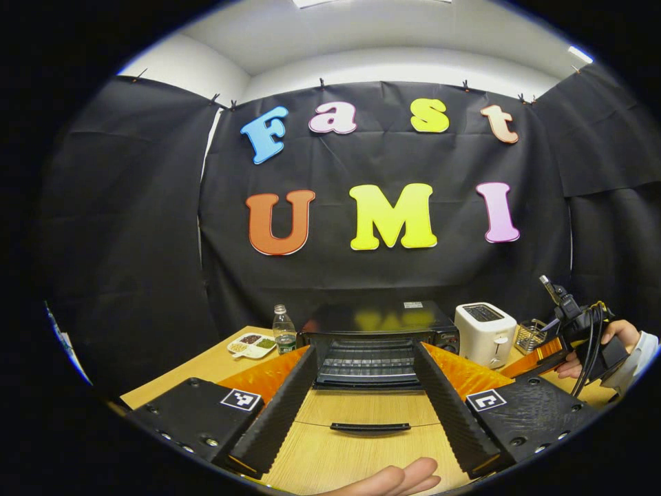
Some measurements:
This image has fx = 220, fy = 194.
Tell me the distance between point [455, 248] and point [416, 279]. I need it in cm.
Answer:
20.2 cm
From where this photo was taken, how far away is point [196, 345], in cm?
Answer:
76.8 cm
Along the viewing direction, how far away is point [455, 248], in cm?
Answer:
72.1 cm
